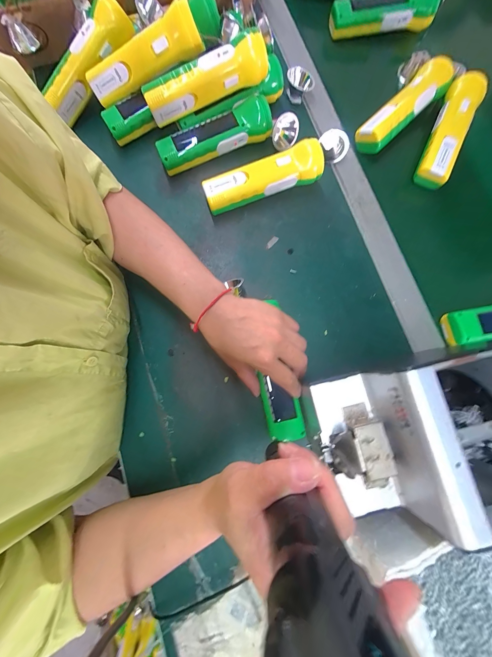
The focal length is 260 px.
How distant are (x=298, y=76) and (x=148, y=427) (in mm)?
543

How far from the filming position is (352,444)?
0.225m

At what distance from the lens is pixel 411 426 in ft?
0.639

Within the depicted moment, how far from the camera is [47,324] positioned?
0.673 ft

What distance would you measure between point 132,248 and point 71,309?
0.091 meters

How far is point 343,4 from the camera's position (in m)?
0.414

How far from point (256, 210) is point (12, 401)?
0.348 meters

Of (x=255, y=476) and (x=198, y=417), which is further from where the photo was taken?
(x=198, y=417)

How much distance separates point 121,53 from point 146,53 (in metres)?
0.034

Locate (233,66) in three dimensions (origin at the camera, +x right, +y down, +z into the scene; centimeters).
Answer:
(-1.5, -32.8, 32.2)

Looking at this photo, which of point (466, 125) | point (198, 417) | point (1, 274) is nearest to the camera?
point (1, 274)

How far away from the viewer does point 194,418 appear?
32.3 centimetres

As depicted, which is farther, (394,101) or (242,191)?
(394,101)

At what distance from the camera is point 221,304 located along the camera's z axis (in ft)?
0.849

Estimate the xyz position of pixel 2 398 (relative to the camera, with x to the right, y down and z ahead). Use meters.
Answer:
(-0.176, 0.051, 0.186)

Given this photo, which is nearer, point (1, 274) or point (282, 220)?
point (1, 274)

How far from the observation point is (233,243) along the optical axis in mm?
367

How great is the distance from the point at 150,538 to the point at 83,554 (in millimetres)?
74

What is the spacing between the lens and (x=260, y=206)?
376mm

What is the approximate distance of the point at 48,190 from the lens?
0.677ft

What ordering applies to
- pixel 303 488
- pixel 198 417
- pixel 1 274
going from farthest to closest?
pixel 198 417
pixel 1 274
pixel 303 488

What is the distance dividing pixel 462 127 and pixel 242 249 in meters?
0.347

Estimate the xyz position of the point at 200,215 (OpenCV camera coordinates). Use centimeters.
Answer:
(-6.5, -16.3, 37.3)
